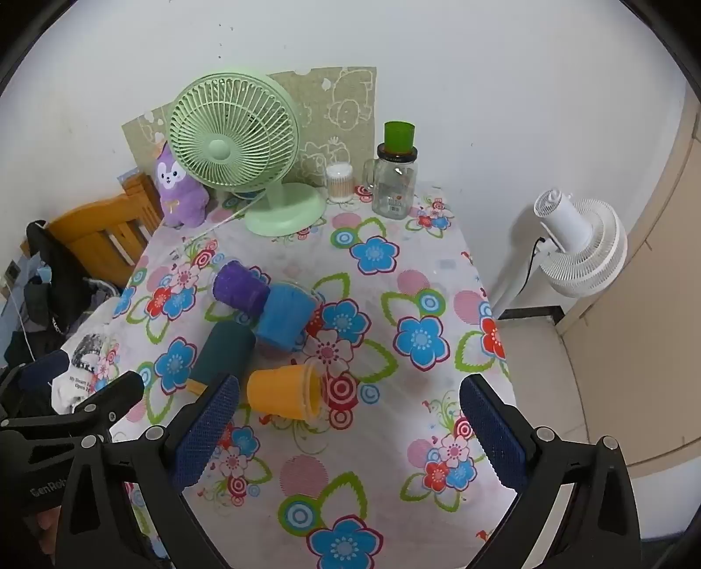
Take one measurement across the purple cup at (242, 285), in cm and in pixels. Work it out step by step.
Physical span ≈ 5.7 cm
Edge pixels: (232, 307), (250, 272)
Apparent span = √((250 − 232)² + (307 − 272)²) = 39 px
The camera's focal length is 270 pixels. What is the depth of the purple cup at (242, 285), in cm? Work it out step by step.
Depth = focal length × physical span / apparent span = 270 × 5.7 / 39 = 39.5 cm
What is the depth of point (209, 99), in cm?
24.4
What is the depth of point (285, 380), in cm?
27.9
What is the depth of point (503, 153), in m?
0.518
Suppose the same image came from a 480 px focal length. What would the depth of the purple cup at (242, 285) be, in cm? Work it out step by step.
Depth = focal length × physical span / apparent span = 480 × 5.7 / 39 = 70.2 cm
